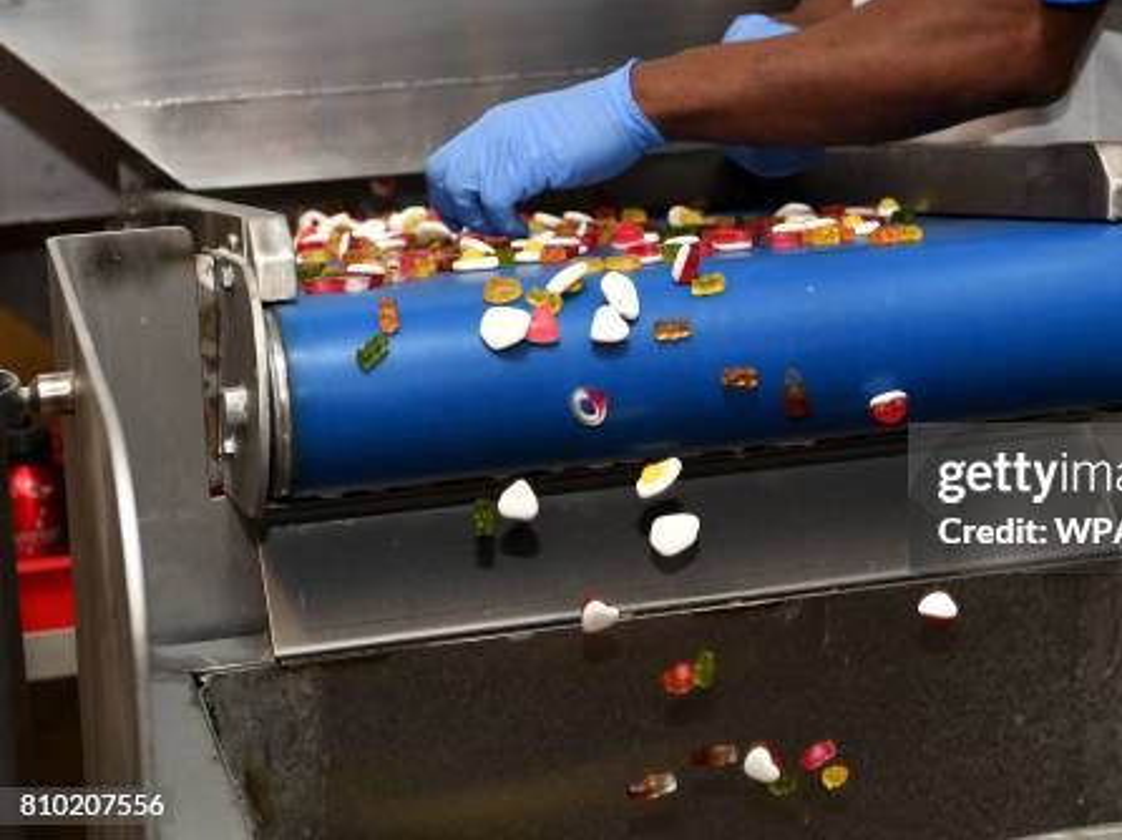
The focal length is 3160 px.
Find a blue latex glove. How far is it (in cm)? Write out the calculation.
Location: (539, 152)
Opposite edges: (431, 199), (637, 106)
Apparent size = √((637 − 431)² + (199 − 106)²) = 226 px
True size ≈ 13.7 cm
Depth = focal length × true size ÷ apparent size = 3160 × 13.7 ÷ 226 = 191.6 cm
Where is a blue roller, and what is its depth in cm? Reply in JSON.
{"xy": [771, 325], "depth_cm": 169.6}
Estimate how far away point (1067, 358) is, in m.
1.75
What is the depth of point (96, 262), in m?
1.66
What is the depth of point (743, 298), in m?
1.70
